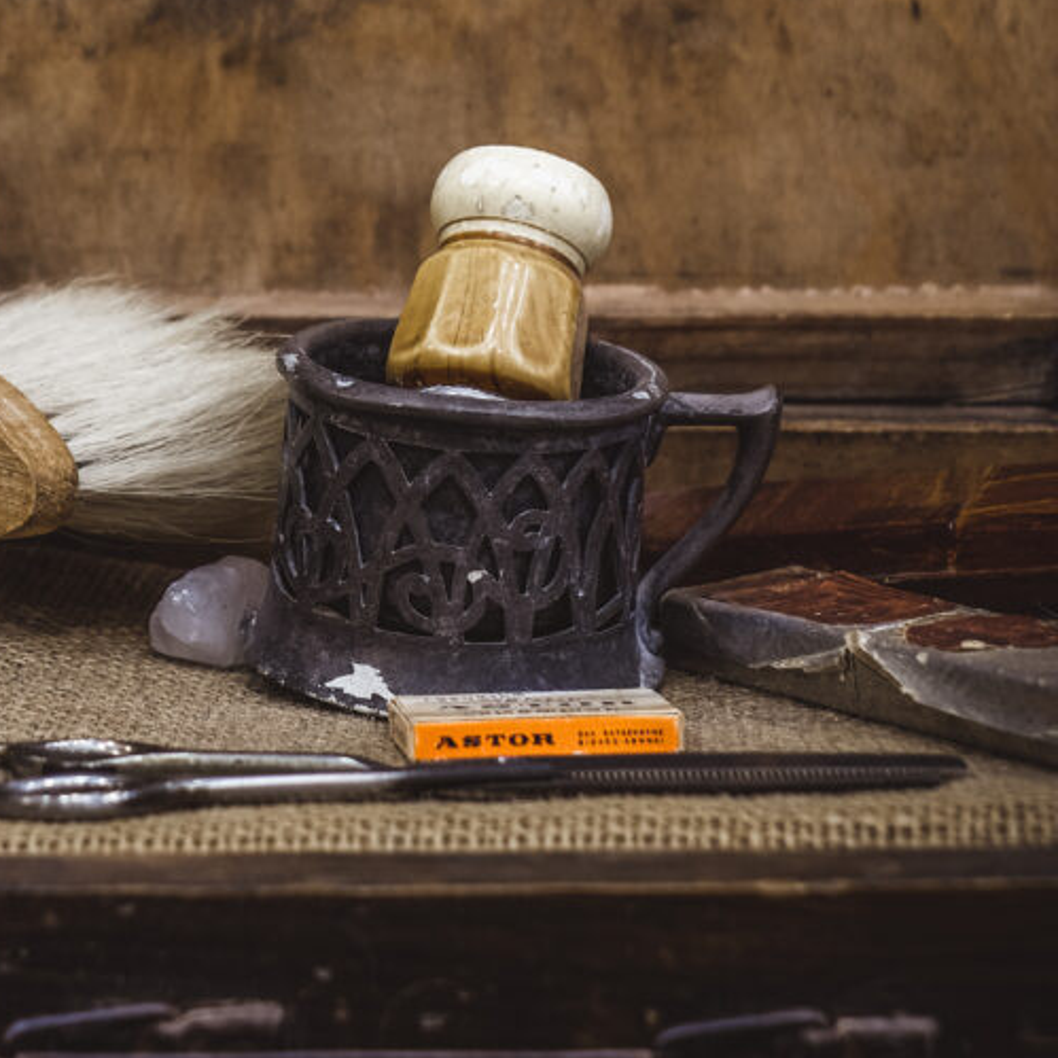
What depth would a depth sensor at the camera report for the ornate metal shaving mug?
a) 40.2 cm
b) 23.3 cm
a) 40.2 cm
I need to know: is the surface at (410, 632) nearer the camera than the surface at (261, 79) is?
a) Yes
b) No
a) Yes
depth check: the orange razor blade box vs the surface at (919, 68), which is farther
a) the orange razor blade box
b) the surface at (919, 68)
b) the surface at (919, 68)
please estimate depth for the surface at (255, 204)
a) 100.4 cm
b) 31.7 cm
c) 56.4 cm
c) 56.4 cm
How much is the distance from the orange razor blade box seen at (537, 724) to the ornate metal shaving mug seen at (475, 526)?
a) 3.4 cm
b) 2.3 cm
a) 3.4 cm
